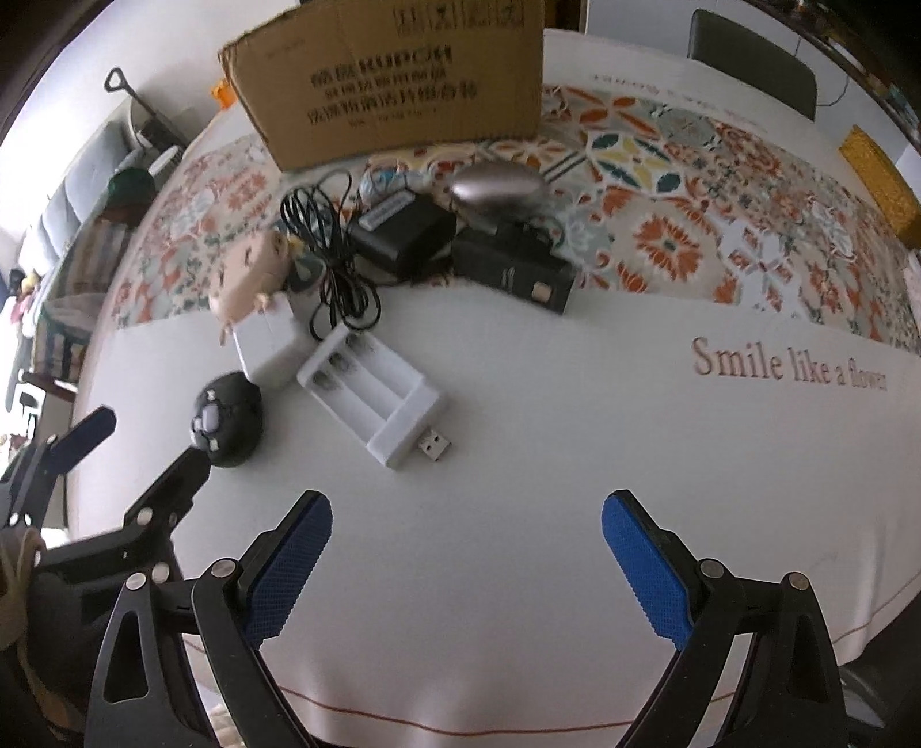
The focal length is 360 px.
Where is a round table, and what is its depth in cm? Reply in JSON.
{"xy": [576, 432], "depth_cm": 17.2}
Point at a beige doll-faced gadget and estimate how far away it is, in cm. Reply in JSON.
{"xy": [248, 277], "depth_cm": 17.4}
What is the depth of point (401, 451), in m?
0.167
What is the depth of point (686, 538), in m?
0.151
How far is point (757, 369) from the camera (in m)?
0.170
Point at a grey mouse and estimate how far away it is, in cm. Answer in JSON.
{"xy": [498, 186], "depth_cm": 18.9}
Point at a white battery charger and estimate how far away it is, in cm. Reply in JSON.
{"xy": [375, 396], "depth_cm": 18.4}
